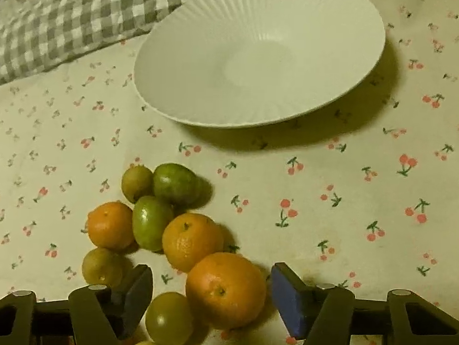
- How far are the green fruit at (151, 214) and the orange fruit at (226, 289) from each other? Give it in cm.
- 7.4 cm.
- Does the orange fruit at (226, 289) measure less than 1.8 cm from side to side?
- No.
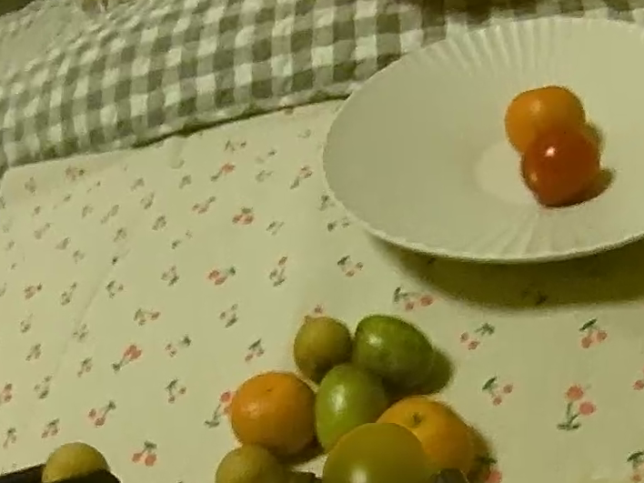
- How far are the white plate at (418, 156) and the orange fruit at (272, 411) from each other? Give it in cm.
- 16.7 cm.
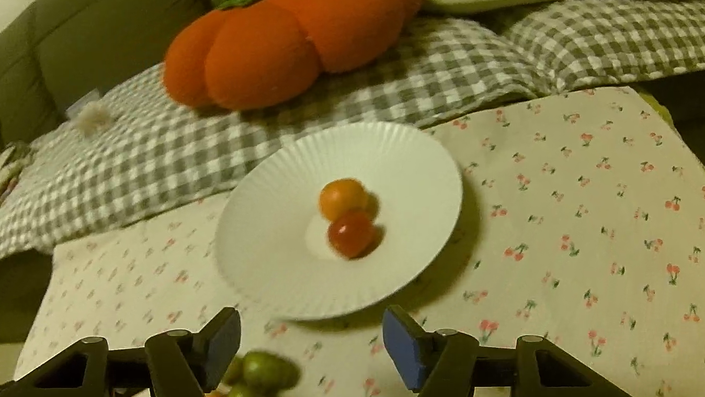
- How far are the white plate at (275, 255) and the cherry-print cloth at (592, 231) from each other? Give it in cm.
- 26.0 cm.
